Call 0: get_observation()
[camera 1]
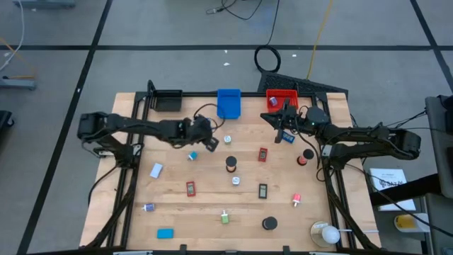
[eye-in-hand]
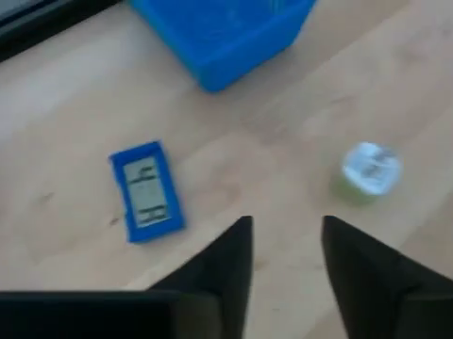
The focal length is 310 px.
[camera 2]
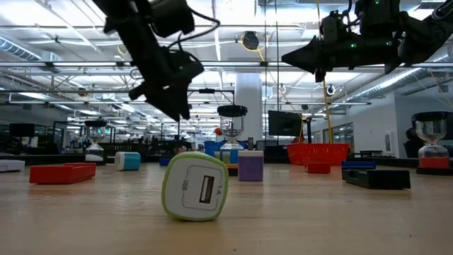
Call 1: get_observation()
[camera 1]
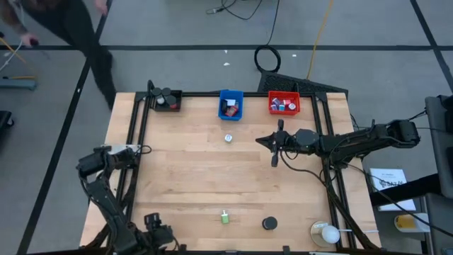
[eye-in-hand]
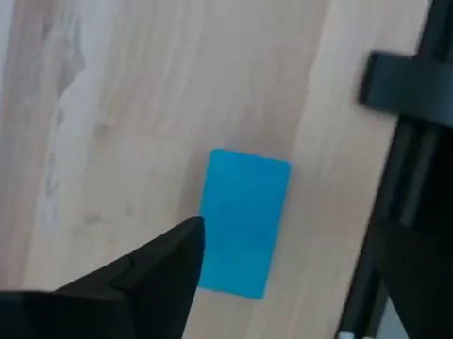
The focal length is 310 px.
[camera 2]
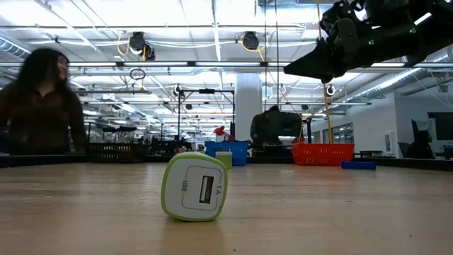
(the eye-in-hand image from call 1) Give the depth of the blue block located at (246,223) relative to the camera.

The image puts the blue block located at (246,223) at a depth of 12.4 centimeters.

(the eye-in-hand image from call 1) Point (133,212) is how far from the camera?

Relative to the camera, point (133,212) sits at a depth of 14.9 centimeters.

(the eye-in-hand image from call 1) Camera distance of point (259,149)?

The camera's distance to point (259,149) comes out to 13.8 centimeters.

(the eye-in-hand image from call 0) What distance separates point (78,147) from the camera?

Point (78,147) lies at roughly 23.1 centimeters from the camera.

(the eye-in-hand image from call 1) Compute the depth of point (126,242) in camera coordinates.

The depth at point (126,242) is 15.1 centimeters.

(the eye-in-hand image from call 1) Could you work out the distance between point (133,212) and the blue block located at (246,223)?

A string stretched from point (133,212) to the blue block located at (246,223) would measure 5.7 centimeters.

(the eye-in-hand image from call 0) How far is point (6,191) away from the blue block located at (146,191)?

Point (6,191) and the blue block located at (146,191) sit about 9.7 centimeters from each other.

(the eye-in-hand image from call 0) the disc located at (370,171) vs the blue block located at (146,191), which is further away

Of the disc located at (370,171) and the blue block located at (146,191), the one with the larger depth is the blue block.

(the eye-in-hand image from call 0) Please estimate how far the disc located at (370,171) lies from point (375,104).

Taking depth into account, the disc located at (370,171) and point (375,104) are 7.8 centimeters apart.

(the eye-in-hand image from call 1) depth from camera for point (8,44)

Measured from the camera, point (8,44) is 14.8 centimeters away.

